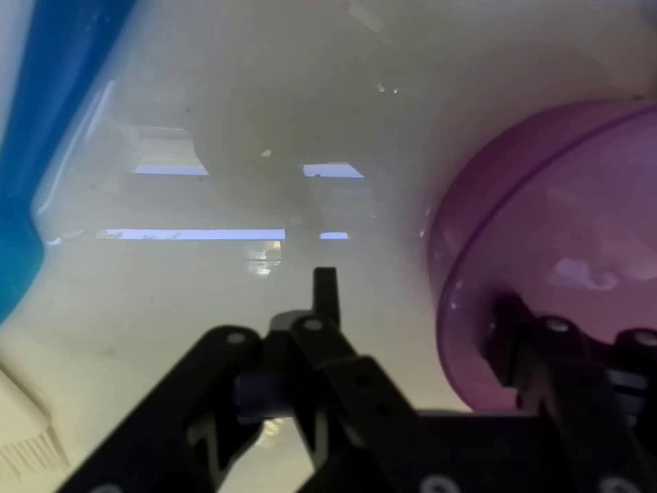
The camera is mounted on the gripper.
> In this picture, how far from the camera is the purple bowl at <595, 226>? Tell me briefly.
Measured from the camera, the purple bowl at <595, 226> is 0.137m away.
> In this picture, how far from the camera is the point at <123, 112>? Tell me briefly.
Measured from the camera, the point at <123, 112> is 0.147m away.
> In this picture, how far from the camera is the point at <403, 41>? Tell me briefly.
Measured from the camera, the point at <403, 41> is 0.149m away.
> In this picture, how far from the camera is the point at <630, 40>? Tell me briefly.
Measured from the camera, the point at <630, 40> is 0.159m away.
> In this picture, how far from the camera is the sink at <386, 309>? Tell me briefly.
Measured from the camera, the sink at <386, 309> is 0.200m away.
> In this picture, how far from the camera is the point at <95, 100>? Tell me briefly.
Measured from the camera, the point at <95, 100> is 0.144m away.
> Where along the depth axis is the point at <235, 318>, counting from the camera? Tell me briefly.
The point at <235, 318> has a depth from the camera of 0.192m.
